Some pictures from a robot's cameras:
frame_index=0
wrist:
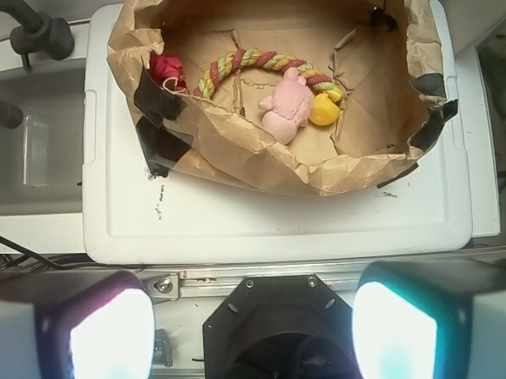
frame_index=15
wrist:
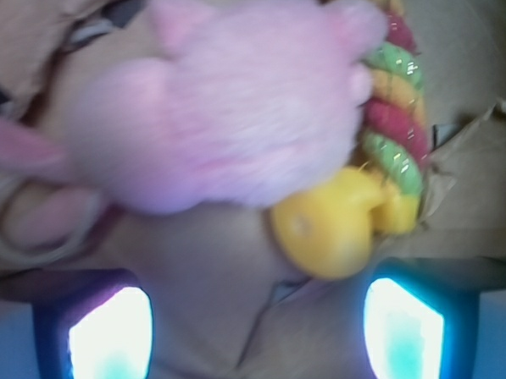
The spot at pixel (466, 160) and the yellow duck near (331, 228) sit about 6.7 cm from each other.
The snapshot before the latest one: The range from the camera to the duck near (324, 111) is 27.8 cm.
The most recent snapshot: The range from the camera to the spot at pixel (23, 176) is 6.4 cm.
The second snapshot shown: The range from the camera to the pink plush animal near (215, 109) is 5.0 cm.
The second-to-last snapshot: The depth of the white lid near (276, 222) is 29.0 cm.
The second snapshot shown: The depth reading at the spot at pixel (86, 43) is 7.4 cm.
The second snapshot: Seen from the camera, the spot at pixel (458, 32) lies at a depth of 9.6 cm.
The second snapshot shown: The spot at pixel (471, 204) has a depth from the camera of 10.0 cm.
